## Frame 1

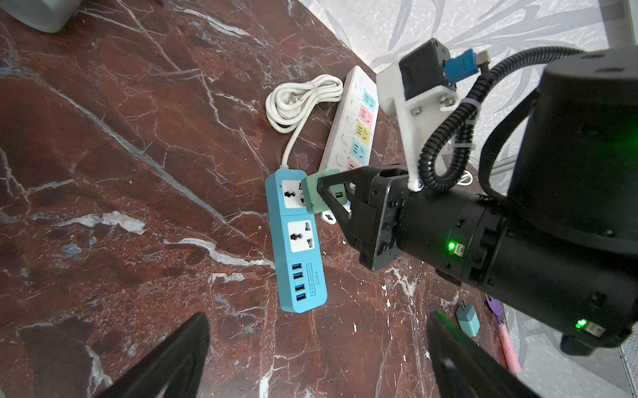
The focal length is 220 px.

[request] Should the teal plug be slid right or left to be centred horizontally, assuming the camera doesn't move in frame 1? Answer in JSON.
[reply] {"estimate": "left"}
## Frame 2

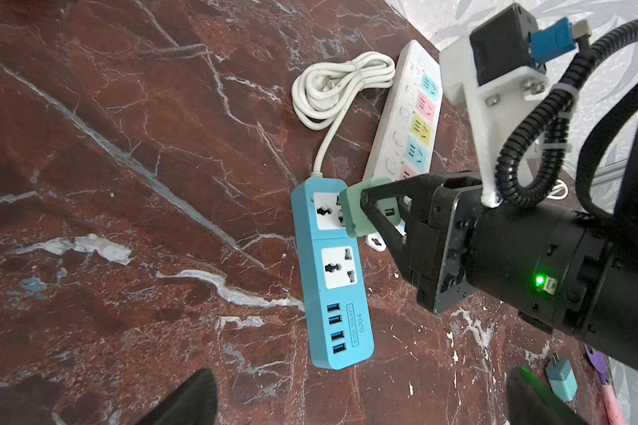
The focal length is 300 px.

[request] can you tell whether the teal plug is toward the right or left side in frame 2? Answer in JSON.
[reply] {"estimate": "right"}
